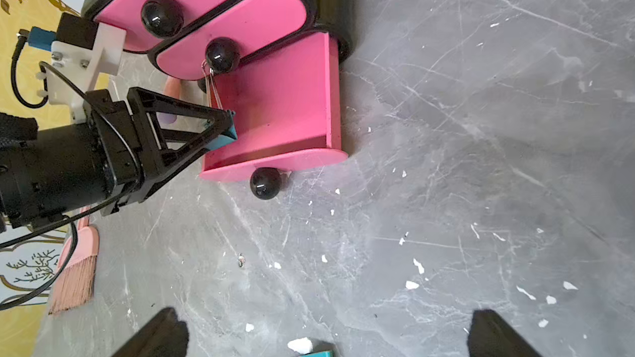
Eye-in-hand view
<question>How far is the round knob at x=160, y=10 displaced vertically from the end effector's aim, in the end effector frame in cm?</question>
<answer>up: 5.0</answer>
<question>So is the round knob at x=160, y=10 left of the fingers, or right of them?</question>
<answer>left</answer>
<question>If the gripper moves 47 centimetres in the direction it points, is it still short of the round knob at x=160, y=10, or not? True or false?</question>
<answer>false</answer>
